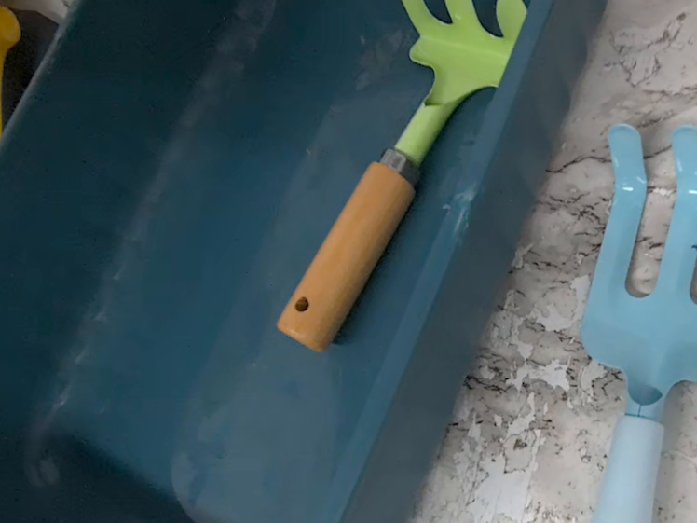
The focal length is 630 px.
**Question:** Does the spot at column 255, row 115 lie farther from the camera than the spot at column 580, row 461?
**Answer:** Yes.

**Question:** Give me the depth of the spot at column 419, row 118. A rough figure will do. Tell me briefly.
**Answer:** Estimated at 0.30 metres.

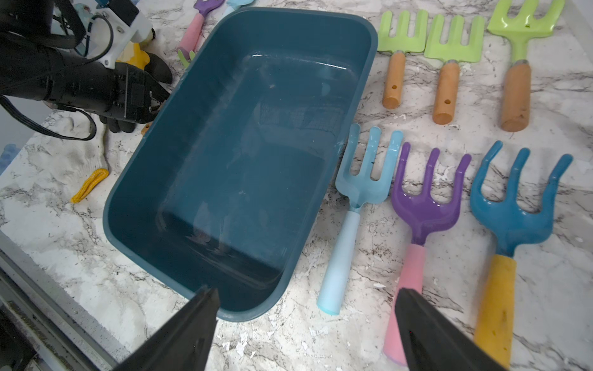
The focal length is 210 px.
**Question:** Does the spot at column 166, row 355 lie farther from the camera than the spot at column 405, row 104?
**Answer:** No.

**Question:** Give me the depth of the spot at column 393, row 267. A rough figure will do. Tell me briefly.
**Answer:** Estimated at 0.23 metres.

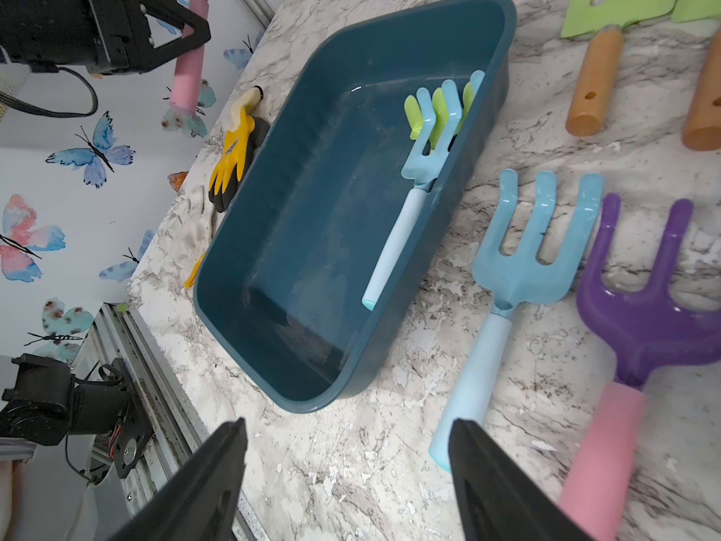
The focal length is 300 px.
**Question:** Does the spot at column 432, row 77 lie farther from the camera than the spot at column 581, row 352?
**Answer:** Yes.

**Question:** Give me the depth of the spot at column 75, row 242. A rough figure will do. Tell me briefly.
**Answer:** Estimated at 0.58 metres.

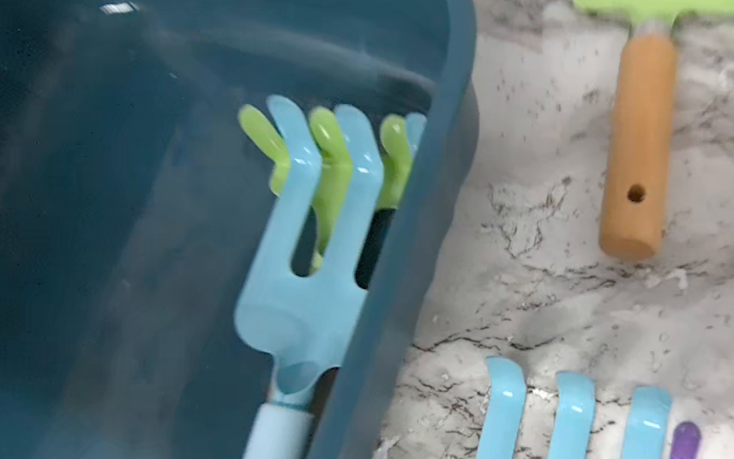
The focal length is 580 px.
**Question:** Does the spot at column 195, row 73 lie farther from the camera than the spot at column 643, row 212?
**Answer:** Yes.

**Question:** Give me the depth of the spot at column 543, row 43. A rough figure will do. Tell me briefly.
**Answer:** Estimated at 0.25 metres.

